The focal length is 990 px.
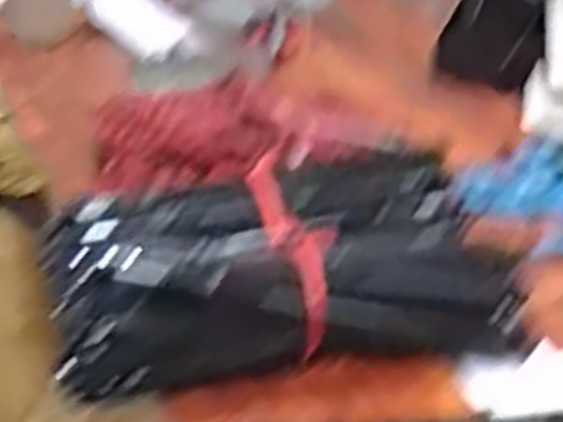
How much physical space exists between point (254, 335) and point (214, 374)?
0.136 ft

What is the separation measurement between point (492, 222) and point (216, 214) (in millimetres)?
296

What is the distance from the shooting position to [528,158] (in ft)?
3.584

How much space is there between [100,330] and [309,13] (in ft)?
2.999

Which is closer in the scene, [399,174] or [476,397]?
[476,397]

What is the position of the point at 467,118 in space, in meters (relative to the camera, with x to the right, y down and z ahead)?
(0.243, -0.120, 1.288)

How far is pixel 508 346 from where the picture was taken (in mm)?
782

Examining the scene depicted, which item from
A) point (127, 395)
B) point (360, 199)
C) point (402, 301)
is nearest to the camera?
point (127, 395)

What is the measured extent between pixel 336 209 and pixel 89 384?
0.257 metres

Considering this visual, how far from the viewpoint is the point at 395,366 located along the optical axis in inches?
30.41

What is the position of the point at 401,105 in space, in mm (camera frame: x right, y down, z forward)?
(154, -136, 1269)

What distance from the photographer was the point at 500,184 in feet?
3.377

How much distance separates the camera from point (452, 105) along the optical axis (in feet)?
4.302

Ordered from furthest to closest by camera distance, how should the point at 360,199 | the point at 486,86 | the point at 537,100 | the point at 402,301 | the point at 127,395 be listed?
1. the point at 486,86
2. the point at 537,100
3. the point at 360,199
4. the point at 402,301
5. the point at 127,395

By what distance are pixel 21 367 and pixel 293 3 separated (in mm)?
714

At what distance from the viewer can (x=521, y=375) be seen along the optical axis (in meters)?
0.779

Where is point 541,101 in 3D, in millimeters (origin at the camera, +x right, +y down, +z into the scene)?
(319, -135, 1209)

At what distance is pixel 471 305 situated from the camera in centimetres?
77.9

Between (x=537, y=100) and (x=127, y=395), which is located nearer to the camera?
(x=127, y=395)

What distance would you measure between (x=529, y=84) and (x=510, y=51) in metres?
0.106

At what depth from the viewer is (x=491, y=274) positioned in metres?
0.788

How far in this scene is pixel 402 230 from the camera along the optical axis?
0.816 m

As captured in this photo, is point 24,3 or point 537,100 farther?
point 24,3
